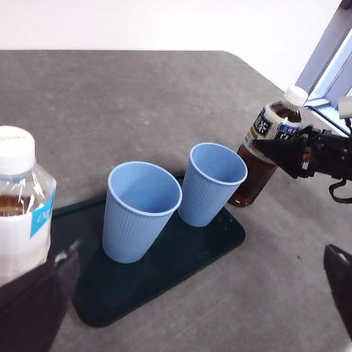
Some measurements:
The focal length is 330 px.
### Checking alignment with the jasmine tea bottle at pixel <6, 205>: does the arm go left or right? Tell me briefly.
Left, judging by the image.

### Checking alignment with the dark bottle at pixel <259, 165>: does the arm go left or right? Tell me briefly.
Right, judging by the image.

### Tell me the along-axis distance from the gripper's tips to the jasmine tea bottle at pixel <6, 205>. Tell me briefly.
Something like 9.5 cm.

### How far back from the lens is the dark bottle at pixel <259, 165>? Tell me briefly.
The camera is 51.1 cm from the dark bottle at pixel <259, 165>.

